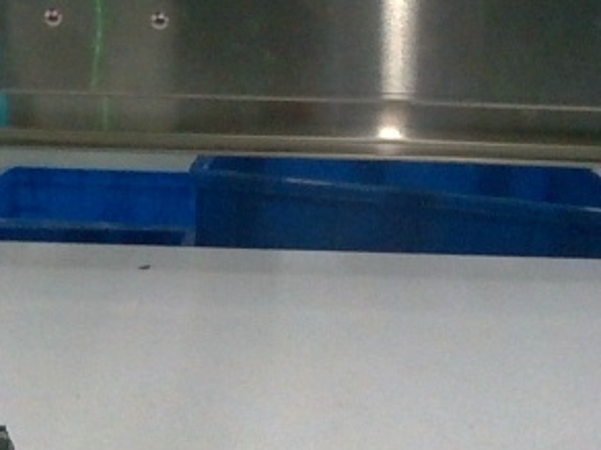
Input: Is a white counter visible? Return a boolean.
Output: true
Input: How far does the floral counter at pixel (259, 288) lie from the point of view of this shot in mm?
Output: floral counter not visible
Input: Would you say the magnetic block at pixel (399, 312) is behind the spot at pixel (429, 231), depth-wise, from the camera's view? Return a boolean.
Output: not in view
